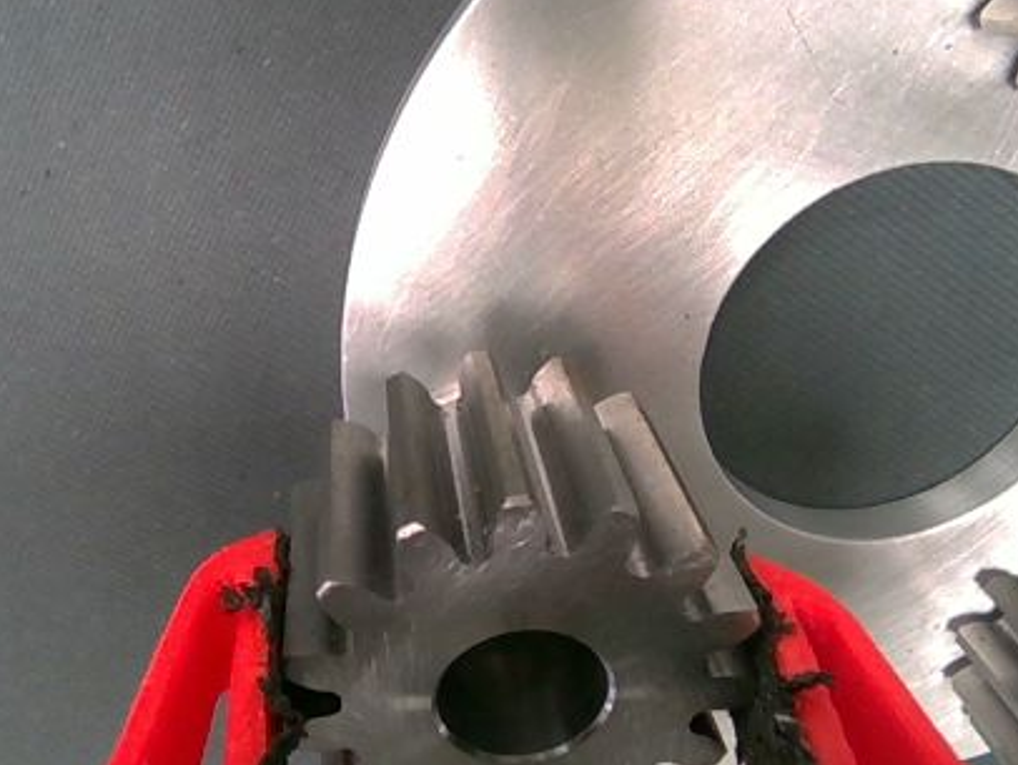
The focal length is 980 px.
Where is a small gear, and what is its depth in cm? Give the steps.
Pixel: (522, 618)
Endpoints: (288, 665), (711, 540)
Span in pixels = sqrt((711 - 288)**2 + (665 - 540)**2) = 441 px
Real span ~ 3.6 cm
Depth = focal length * real span / span in pixels = 980 * 3.6 / 441 = 8.0 cm
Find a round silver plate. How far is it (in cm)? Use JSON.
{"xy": [728, 31], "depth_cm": 10.4}
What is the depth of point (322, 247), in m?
0.12
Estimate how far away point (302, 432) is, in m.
0.13
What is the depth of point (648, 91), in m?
0.11
